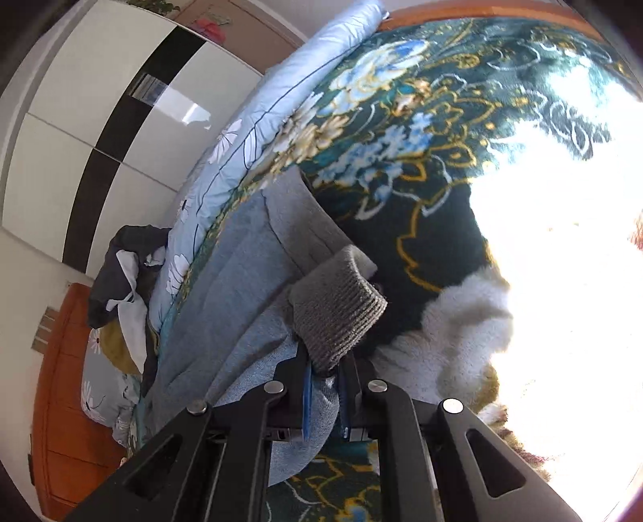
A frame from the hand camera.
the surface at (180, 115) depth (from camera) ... 121cm
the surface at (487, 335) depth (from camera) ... 9cm
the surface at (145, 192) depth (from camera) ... 141cm
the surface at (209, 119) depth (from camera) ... 133cm
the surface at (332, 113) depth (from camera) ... 29cm
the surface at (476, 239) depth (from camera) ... 11cm
